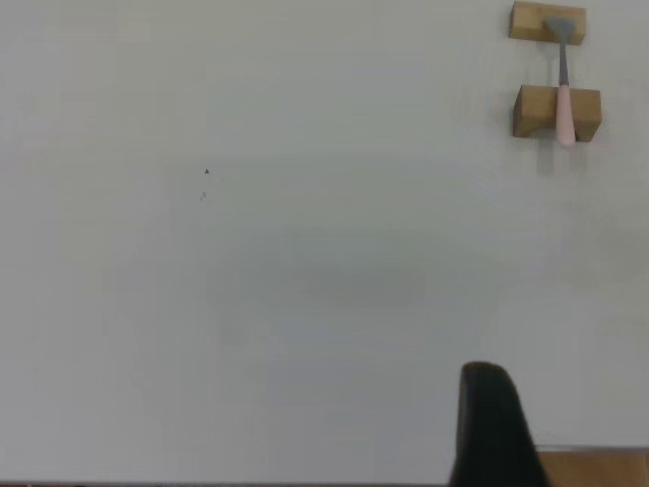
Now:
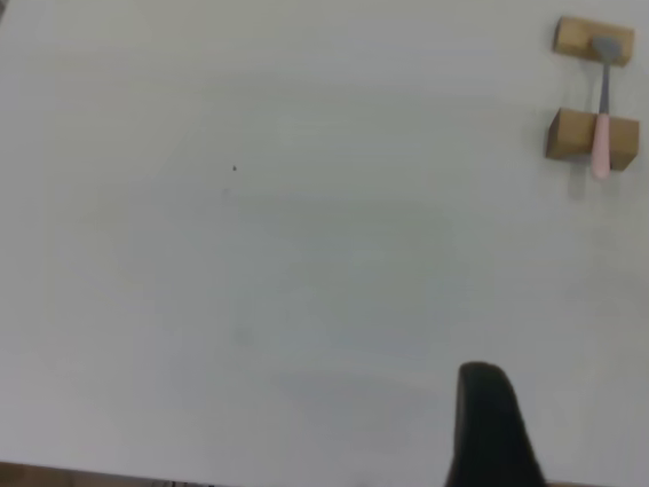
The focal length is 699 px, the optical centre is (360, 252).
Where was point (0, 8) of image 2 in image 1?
out of view
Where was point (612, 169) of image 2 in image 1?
[579, 138]
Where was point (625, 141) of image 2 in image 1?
[588, 110]
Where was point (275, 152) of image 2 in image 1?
[247, 155]
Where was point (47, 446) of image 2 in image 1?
[37, 461]
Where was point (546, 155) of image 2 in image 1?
[513, 134]
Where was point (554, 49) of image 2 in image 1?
[510, 35]
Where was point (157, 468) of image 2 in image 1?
[151, 473]
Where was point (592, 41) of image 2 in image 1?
[546, 24]
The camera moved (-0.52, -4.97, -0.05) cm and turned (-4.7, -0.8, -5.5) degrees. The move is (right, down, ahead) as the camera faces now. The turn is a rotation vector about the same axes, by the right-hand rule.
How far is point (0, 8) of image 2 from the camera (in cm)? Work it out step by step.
In image 1: out of view, so can't triangulate
Depth by eye ≈ 57.3 cm
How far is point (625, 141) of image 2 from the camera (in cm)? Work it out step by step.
In image 1: (588, 110)
Lens distortion: small
Without the rotation = (588, 110) rotated by (4.7, 0.8, 5.5) degrees = (619, 72)
Disparity in y = 72 − 141 = -69 px
Pixels from centre = 72 − 252 = -180 px
Depth = (focal length × move down − pixels from centre × move ahead) ÷ disparity = (699 × (-4.97) − (-180) × (-0.05)) ÷ (-69) = (-3474.03 − 9) ÷ (-69) = -3483.03 ÷ (-69) = 50.5 cm
